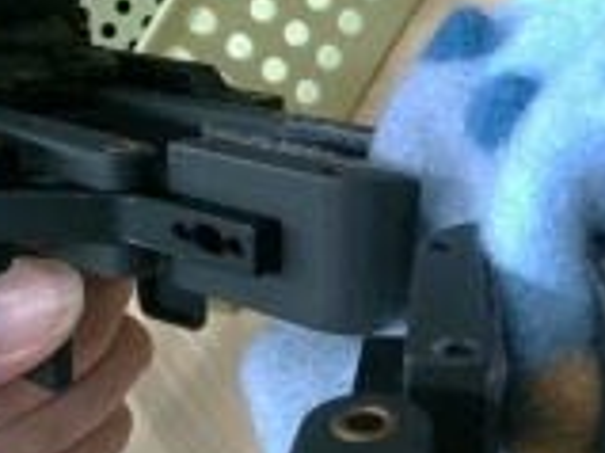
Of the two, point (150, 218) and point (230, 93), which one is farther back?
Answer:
Comparing point (230, 93) and point (150, 218), the more distant object is point (230, 93).
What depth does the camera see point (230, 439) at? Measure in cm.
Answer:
By my estimate, point (230, 439) is 29.3 cm from the camera.
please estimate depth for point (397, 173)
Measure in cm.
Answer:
The distance between the lens and point (397, 173) is 11.7 cm.
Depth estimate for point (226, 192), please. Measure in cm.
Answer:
The z-distance from the camera to point (226, 192) is 12.6 cm.
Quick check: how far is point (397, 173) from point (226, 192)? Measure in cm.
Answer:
Measured in 3D, the distance from point (397, 173) to point (226, 192) is 2.6 cm.
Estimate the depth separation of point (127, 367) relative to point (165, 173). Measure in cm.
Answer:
Point (127, 367) is farther from the camera than point (165, 173) by 6.6 cm.
